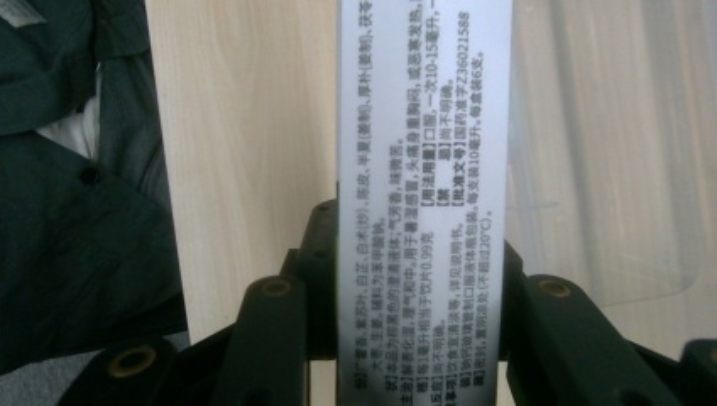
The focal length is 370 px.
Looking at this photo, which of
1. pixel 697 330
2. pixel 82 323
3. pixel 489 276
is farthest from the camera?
pixel 82 323

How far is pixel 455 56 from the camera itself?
6.4cm

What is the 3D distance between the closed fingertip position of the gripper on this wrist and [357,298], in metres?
0.05

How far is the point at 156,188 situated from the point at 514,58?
1.114 ft

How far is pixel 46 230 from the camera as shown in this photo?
1.009 ft

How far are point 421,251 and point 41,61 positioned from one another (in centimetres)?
38.6

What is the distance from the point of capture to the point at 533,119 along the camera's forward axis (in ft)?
0.92

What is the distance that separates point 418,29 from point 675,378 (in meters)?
0.07

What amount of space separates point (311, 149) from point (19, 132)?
0.25 m

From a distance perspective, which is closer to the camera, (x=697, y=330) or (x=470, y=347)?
(x=470, y=347)

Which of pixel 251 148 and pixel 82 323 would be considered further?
pixel 82 323

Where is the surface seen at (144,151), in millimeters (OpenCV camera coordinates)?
(-206, -51, 354)

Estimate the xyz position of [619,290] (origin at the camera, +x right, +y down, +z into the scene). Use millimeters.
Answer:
(209, 69, 290)

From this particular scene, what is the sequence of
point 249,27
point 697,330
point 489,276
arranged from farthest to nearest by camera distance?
point 697,330 → point 249,27 → point 489,276

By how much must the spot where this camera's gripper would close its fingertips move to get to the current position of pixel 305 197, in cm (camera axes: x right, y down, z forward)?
(-4.7, -1.3, 16.1)

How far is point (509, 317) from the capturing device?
0.249ft

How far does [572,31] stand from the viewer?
10.87 inches

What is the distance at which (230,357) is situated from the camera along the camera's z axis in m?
0.06

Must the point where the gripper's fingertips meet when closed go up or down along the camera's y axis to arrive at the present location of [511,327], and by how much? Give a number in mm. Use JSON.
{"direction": "down", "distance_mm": 17}

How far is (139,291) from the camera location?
0.36 m

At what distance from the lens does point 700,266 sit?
0.29 meters

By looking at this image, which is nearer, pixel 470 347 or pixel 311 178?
pixel 470 347

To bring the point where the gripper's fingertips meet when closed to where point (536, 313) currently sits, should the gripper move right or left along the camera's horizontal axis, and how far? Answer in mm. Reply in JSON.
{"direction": "right", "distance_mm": 24}

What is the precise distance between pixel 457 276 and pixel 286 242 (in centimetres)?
21.8

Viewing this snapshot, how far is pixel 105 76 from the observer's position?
340mm

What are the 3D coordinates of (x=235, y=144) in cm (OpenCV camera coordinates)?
(-8.9, -4.3, 26.9)

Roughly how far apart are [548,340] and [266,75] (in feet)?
0.84
